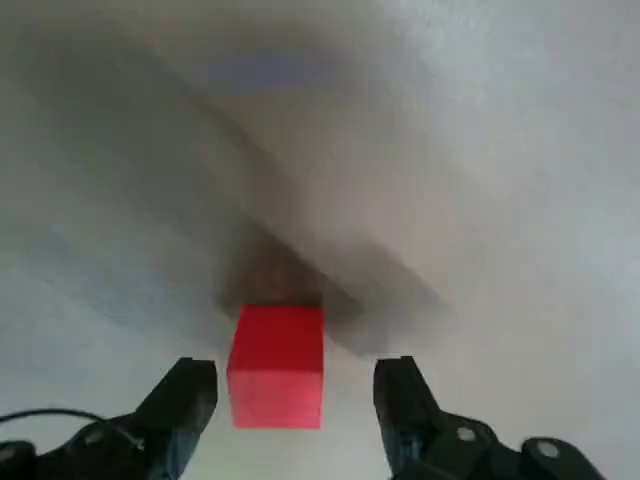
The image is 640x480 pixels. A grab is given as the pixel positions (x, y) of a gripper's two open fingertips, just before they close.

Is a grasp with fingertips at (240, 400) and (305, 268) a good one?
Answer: Yes

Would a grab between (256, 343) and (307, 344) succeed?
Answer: No

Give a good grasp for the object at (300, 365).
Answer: [[215, 344], [347, 343]]

